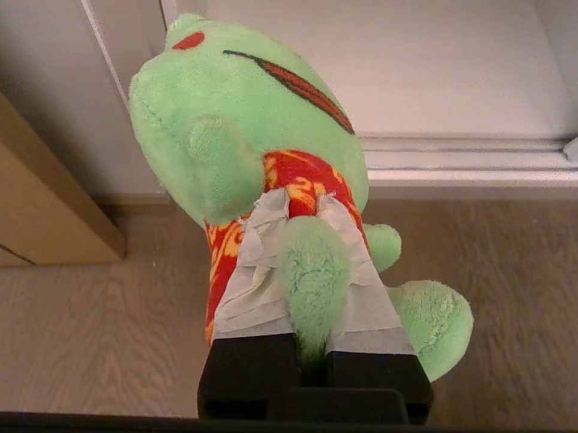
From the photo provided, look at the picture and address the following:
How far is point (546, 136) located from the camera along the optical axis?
79.7cm

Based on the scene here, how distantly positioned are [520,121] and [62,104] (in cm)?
80.6

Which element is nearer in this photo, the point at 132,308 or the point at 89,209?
the point at 89,209

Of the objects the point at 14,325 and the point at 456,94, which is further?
the point at 456,94

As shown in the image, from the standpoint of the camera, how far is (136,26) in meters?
0.378

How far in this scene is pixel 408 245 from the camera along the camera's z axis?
75.7cm

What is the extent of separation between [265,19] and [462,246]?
61.0 cm

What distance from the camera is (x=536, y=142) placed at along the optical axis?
0.794 meters

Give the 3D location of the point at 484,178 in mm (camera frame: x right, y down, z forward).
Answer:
(364, -71, 756)

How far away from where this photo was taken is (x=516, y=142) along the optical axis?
31.04 inches

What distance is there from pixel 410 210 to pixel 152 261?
1.645ft

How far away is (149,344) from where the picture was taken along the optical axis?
63.2 centimetres

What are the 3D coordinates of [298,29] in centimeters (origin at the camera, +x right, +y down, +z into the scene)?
(2.0, -39.3, 82.5)

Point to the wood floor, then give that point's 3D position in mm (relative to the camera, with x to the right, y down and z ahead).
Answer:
(24, 337), at (-439, 201, 612)

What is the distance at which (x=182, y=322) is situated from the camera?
25.70 inches

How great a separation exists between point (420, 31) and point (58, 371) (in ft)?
3.144

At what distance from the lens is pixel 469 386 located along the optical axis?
0.673 meters

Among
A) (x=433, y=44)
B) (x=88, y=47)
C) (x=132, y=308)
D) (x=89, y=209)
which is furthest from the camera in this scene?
(x=433, y=44)

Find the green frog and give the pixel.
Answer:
(247, 121)
